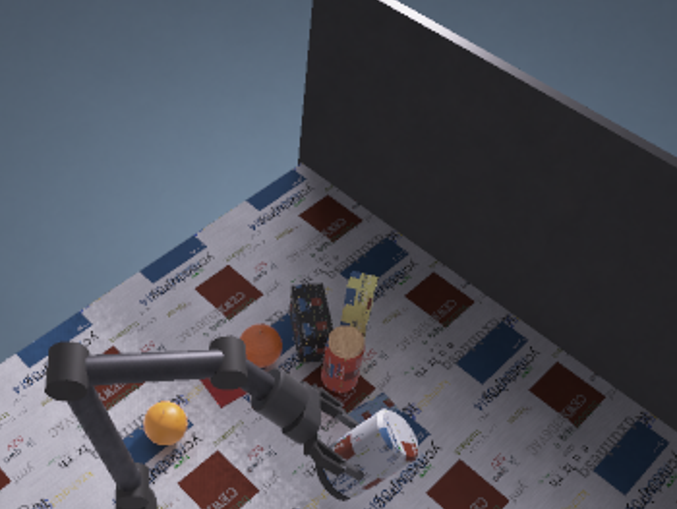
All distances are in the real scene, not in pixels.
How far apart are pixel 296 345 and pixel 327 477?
14.35 inches

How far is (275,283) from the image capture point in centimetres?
168.3

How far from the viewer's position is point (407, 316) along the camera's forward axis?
166.3 centimetres

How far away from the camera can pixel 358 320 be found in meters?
1.497

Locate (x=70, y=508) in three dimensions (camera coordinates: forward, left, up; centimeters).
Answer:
(132.8, 44.2, -42.1)

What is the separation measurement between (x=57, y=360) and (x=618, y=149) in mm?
884

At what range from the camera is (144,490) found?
125.0 centimetres

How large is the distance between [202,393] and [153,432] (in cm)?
14.4

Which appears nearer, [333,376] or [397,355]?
[333,376]

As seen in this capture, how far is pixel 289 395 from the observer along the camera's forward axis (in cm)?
116.5

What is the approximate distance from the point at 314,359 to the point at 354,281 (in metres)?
0.202

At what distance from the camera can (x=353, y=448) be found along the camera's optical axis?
48.61 inches

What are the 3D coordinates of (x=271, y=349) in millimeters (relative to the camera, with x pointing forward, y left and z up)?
(1503, 120, -172)

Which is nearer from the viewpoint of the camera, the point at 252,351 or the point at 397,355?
the point at 252,351

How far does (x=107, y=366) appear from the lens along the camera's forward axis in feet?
3.348

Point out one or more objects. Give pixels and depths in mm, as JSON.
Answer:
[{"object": "box", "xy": [358, 300], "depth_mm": 1457}, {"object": "jar", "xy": [370, 453], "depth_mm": 1217}]

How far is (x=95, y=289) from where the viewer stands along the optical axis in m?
2.373
